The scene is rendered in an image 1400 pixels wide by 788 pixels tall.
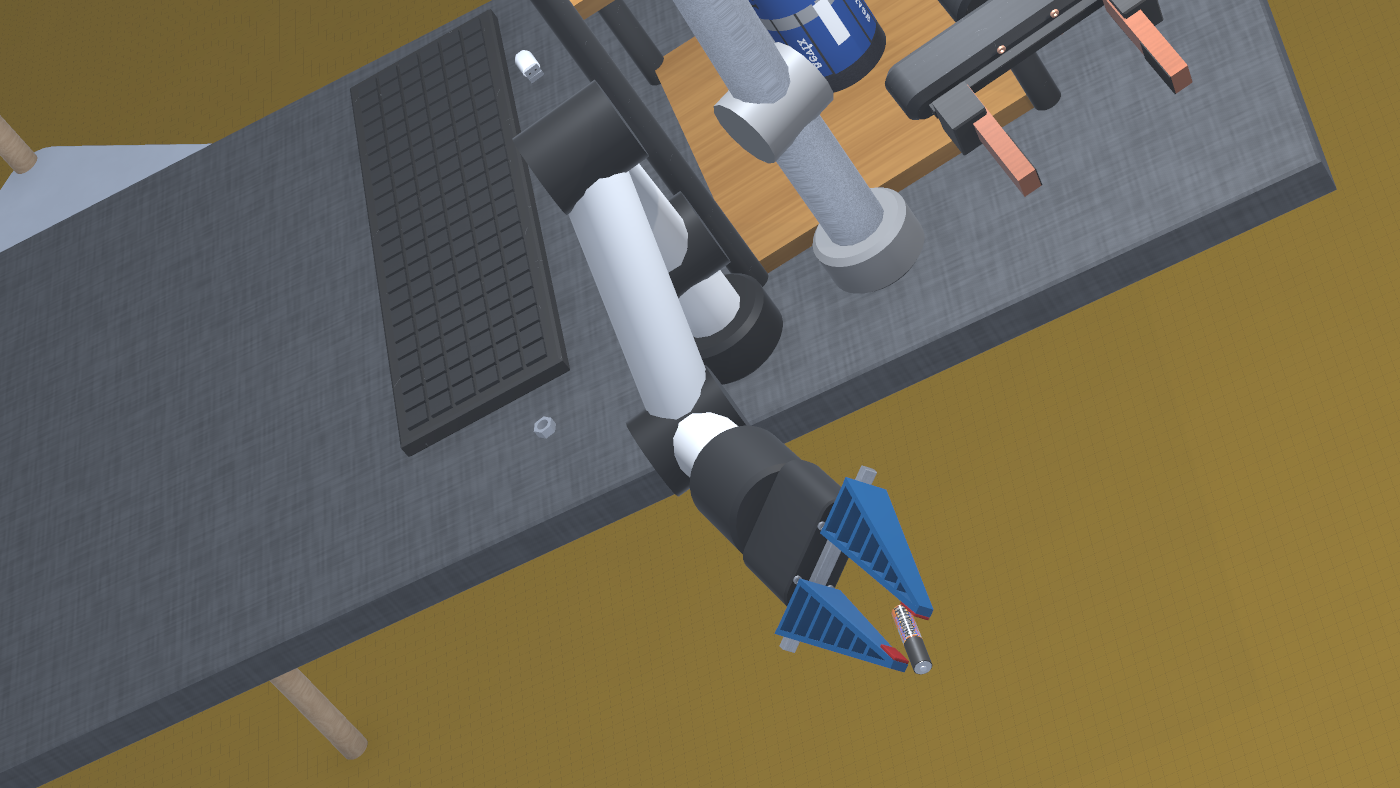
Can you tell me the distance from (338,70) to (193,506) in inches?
74.34

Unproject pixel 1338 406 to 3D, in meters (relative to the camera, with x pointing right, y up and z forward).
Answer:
(0.574, -0.011, 3.022)

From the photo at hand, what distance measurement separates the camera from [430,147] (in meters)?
2.52

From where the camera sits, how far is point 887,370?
2143 mm

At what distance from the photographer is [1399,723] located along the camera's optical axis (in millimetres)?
2763

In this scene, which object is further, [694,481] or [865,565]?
[694,481]

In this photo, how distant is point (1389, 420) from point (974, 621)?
41.5cm

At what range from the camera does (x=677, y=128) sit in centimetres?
240.8

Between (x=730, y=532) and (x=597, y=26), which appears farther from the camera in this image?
(x=597, y=26)

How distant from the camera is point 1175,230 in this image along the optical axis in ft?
6.84

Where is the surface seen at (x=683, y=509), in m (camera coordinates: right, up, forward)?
(-0.017, -0.116, 3.371)

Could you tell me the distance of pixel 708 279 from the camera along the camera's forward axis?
7.090 feet

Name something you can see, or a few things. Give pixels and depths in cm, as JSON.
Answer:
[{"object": "plug", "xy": [528, 65], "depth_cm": 253.8}, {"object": "nut", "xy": [544, 427], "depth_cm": 226.4}]

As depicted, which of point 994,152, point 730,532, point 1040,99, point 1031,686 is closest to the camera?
point 994,152

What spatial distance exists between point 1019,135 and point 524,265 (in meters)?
0.37

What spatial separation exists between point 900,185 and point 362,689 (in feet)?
4.48

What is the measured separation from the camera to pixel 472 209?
8.003 ft

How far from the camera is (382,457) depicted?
2.33 meters
